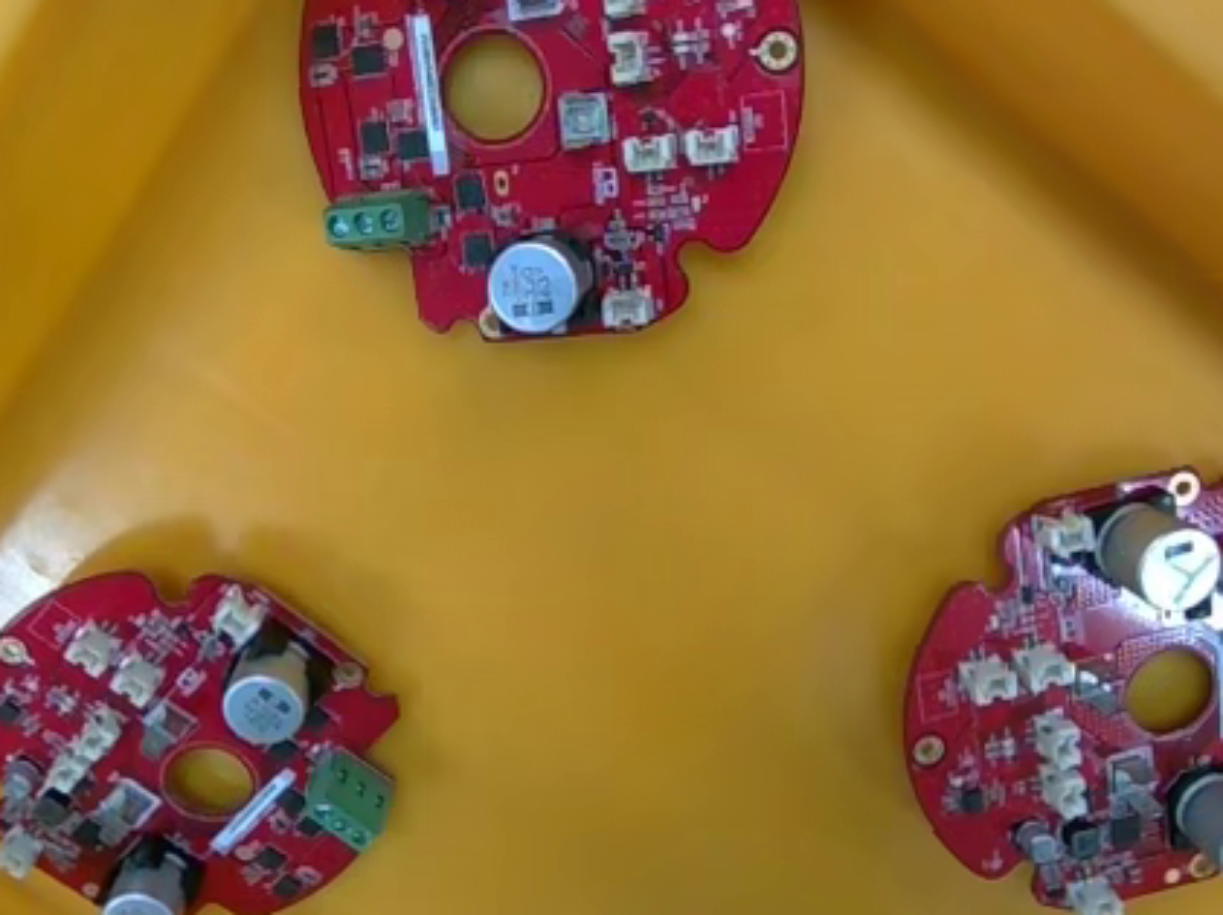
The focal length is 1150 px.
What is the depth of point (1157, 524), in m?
0.200
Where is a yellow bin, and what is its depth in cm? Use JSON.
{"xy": [646, 675], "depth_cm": 24.0}
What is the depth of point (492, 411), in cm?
22.8
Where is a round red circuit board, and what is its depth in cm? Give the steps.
Location: (669, 68)
Opposite edges: (302, 106), (798, 29)
Size in pixels = sqrt((798 - 302)**2 + (106 - 29)**2) = 502 px
Real size ~ 9.1 cm
Depth = focal length * real size / size in pixels = 1150 * 9.1 / 502 = 20.8 cm
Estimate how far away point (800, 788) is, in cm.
24.5
